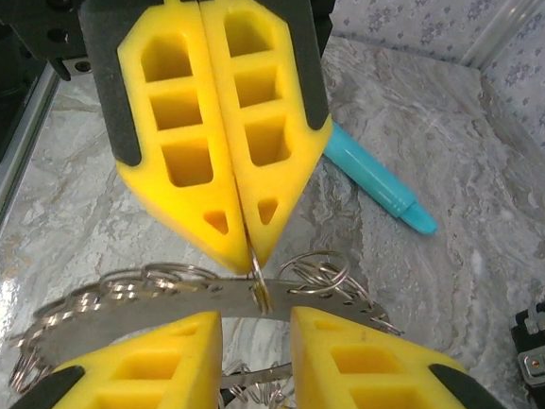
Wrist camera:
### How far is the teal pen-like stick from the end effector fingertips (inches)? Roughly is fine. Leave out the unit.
13

